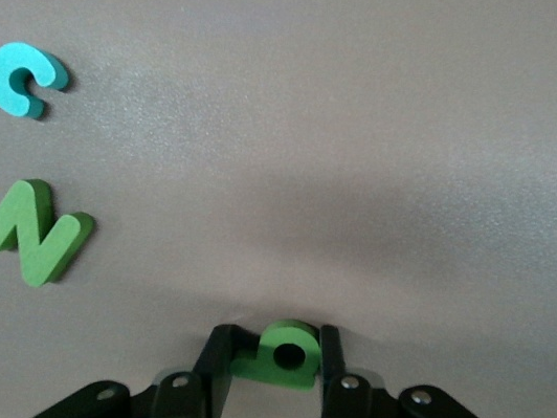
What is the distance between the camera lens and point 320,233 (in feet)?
0.497

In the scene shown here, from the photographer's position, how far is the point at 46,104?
0.153 m

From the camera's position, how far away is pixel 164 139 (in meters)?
0.151

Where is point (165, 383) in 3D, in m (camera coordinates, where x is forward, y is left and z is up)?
(0.118, 0.032, -0.050)

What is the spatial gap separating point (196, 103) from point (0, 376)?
134 millimetres

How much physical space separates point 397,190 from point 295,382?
0.081 meters

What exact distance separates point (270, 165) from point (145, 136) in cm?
4.7

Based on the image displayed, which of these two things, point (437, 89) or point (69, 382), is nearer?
point (437, 89)

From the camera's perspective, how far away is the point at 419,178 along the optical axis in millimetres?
147

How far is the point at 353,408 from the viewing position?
103mm

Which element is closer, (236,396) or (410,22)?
(410,22)

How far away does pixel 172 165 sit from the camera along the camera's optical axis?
152mm

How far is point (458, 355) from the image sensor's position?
154 mm

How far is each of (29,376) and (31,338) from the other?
0.016m

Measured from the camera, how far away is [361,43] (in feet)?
0.468

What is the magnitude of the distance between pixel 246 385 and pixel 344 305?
0.165ft

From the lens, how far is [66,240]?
0.493ft

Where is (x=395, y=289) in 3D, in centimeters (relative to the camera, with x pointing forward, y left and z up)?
(15.2, -4.4, -3.1)

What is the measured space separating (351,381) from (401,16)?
0.123 meters

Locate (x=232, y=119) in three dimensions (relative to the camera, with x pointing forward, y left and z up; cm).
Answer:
(14.9, 1.6, 3.2)
